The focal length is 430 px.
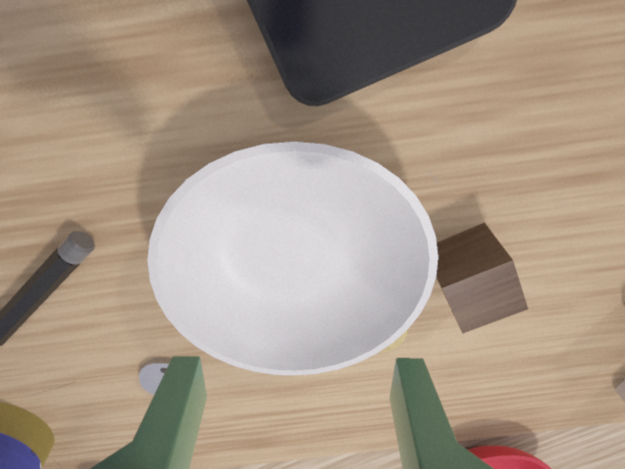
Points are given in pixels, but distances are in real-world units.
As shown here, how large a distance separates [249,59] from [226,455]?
8.78 inches

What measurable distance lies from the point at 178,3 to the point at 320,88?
0.162 ft

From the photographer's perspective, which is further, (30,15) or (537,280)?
(537,280)

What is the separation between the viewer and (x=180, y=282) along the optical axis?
6.44 inches

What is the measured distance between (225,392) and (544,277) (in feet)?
0.544

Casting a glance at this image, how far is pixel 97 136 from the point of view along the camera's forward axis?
5.88 inches

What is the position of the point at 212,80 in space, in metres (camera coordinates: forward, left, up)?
(0.141, 0.033, 0.051)

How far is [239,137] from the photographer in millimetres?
152

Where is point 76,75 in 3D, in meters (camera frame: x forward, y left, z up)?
(0.139, 0.076, 0.051)

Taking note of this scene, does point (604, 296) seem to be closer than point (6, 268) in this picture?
No

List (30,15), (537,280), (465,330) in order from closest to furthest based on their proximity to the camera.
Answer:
(30,15) → (465,330) → (537,280)

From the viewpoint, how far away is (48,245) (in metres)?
0.172

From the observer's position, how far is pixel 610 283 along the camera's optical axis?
0.195 m

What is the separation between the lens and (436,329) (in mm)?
206

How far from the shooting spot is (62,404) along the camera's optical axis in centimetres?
22.3

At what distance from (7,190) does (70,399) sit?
0.120 meters

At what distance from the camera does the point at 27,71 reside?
0.450 feet
